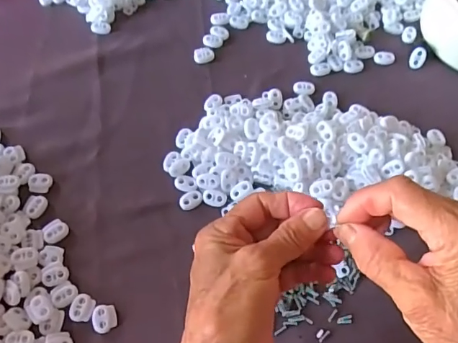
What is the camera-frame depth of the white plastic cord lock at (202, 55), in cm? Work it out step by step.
Opposite edges: (193, 55), (214, 55)
Actual size parallel to the image plane ≈ 2.4 cm
Size in pixels = 214 - 193 = 21 px
Focal length ≈ 440 px
Distance = focal length * actual size / size in pixels = 440 * 2.4 / 21 = 50.3 cm
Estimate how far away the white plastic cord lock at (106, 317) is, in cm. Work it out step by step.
Opposite edges: (102, 304), (102, 334)
Actual size parallel to the image plane ≈ 2.5 cm
Size in pixels = 334 - 304 = 30 px
Distance = focal length * actual size / size in pixels = 440 * 2.5 / 30 = 36.7 cm
